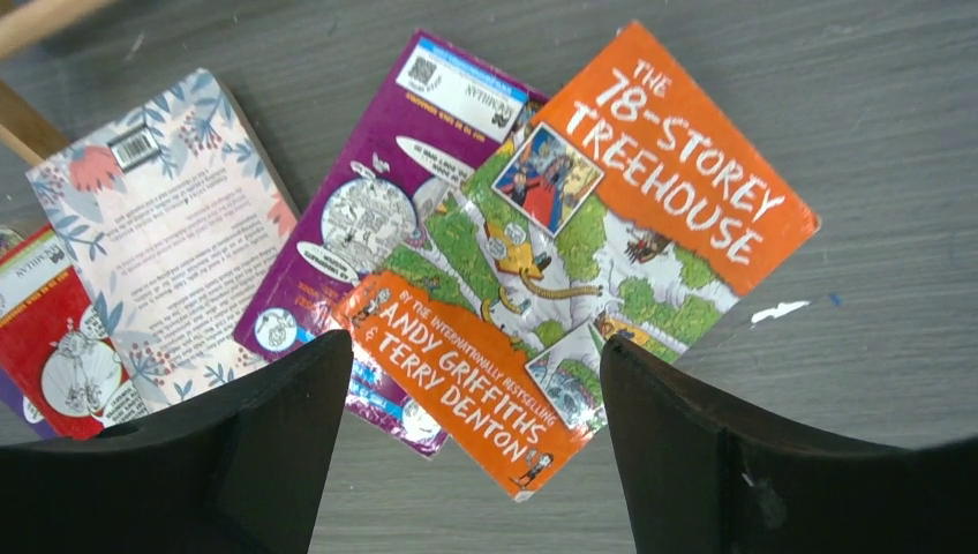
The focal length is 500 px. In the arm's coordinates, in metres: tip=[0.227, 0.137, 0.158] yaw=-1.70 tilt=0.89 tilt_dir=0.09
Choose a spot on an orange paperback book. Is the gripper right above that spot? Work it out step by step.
Orange paperback book: pixel (626, 218)
Where the gripper would land: (523, 319)
Error right in the image ≈ 0.046 m
Error up in the image ≈ 0.047 m
Image right, in the arm's axes = (cos(yaw), sin(yaw)) = (cos(-1.70), sin(-1.70)) = (-0.129, -0.992)
Image up, in the arm's axes = (-sin(yaw), cos(yaw)) = (0.992, -0.129)
Move = error right · image right + error up · image up = 0.046 · (-0.129, -0.992) + 0.047 · (0.992, -0.129) = (0.041, -0.052) m
Target = tip + move = (0.227, 0.137) + (0.041, -0.052) = (0.268, 0.085) m
Length of the move = √(0.041² + (-0.052)²) = 0.066 m
Lined up (within 0.02 m)? 0.066 ≥ 0.02, so no
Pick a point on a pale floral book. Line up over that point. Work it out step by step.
Pale floral book: pixel (164, 199)
Where the gripper would land: (523, 319)
Error right in the image ≈ -0.217 m
Error up in the image ≈ 0.066 m
Image right, in the arm's axes = (cos(yaw), sin(yaw)) = (cos(-1.70), sin(-1.70)) = (-0.129, -0.992)
Image up, in the arm's axes = (-sin(yaw), cos(yaw)) = (0.992, -0.129)
Move = error right · image right + error up · image up = -0.217 · (-0.129, -0.992) + 0.066 · (0.992, -0.129) = (0.093, 0.207) m
Target = tip + move = (0.227, 0.137) + (0.093, 0.207) = (0.320, 0.344) m
Length of the move = √(0.093² + 0.207²) = 0.227 m
Lined up before the move (within 0.02 m)? 0.227 ≥ 0.02, so no
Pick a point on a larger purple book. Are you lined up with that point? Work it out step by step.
Larger purple book: pixel (446, 109)
Where the gripper would land: (523, 319)
Error right in the image ≈ -0.045 m
Error up in the image ≈ 0.109 m
Image right, in the arm's axes = (cos(yaw), sin(yaw)) = (cos(-1.70), sin(-1.70)) = (-0.129, -0.992)
Image up, in the arm's axes = (-sin(yaw), cos(yaw)) = (0.992, -0.129)
Move = error right · image right + error up · image up = -0.045 · (-0.129, -0.992) + 0.109 · (0.992, -0.129) = (0.114, 0.031) m
Target = tip + move = (0.227, 0.137) + (0.114, 0.031) = (0.341, 0.168) m
Length of the move = √(0.114² + 0.031²) = 0.118 m
Lined up (within 0.02 m)? 0.118 ≥ 0.02, so no
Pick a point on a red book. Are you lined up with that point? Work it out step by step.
Red book: pixel (59, 358)
Where the gripper would land: (523, 319)
Error right in the image ≈ -0.285 m
Error up in the image ≈ -0.031 m
Image right, in the arm's axes = (cos(yaw), sin(yaw)) = (cos(-1.70), sin(-1.70)) = (-0.129, -0.992)
Image up, in the arm's axes = (-sin(yaw), cos(yaw)) = (0.992, -0.129)
Move = error right · image right + error up · image up = -0.285 · (-0.129, -0.992) + (-0.031) · (0.992, -0.129) = (0.006, 0.287) m
Target = tip + move = (0.227, 0.137) + (0.006, 0.287) = (0.233, 0.424) m
Length of the move = √(0.006² + 0.287²) = 0.287 m
Lined up (within 0.02 m)? 0.287 ≥ 0.02, so no
